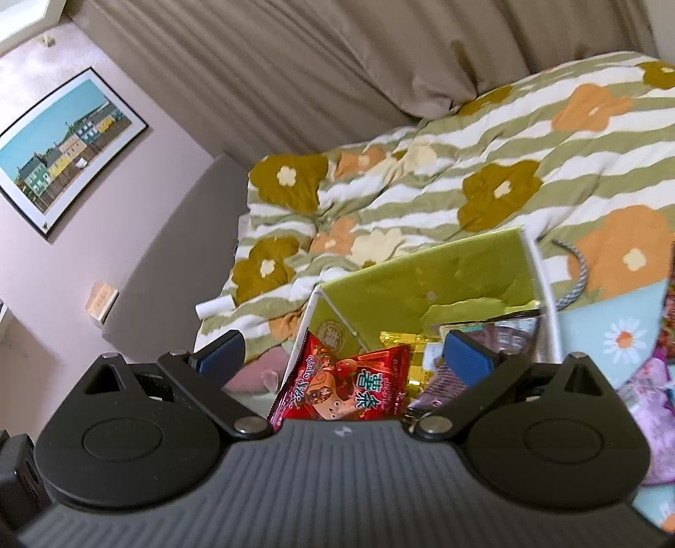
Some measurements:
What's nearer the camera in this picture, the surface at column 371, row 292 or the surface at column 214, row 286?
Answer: The surface at column 371, row 292.
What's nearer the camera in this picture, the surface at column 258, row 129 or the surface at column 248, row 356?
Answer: The surface at column 248, row 356.
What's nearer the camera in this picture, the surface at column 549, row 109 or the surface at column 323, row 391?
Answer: The surface at column 323, row 391.
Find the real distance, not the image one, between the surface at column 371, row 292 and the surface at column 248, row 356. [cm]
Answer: About 57.0 cm.
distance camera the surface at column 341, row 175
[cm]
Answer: About 108.0 cm.
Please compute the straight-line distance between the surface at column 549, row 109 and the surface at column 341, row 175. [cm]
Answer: About 73.2 cm.
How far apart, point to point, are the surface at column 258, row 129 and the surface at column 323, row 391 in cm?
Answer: About 138.1 cm.
